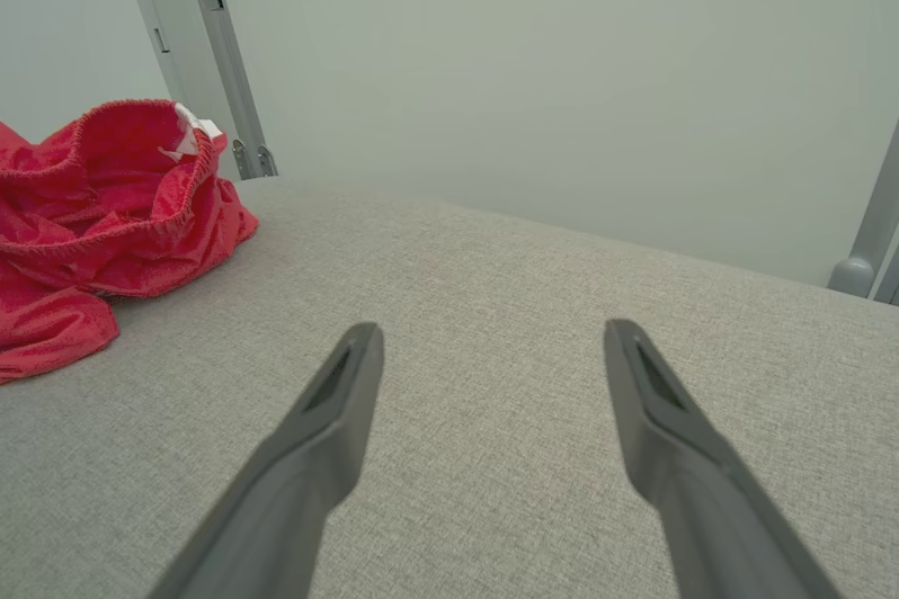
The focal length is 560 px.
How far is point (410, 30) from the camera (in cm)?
77.4
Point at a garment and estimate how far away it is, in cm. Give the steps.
Position in the image: (29, 229)
Endpoints: (52, 135), (83, 356)
Size in the image = √((83 - 52)² + (356 - 135)²) = 223 px
Actual size ≈ 14.4 cm
Distance = focal length · actual size / size in the image = 560 · 14.4 / 223 = 36.2 cm
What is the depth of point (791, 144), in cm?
59.3
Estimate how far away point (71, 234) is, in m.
0.35
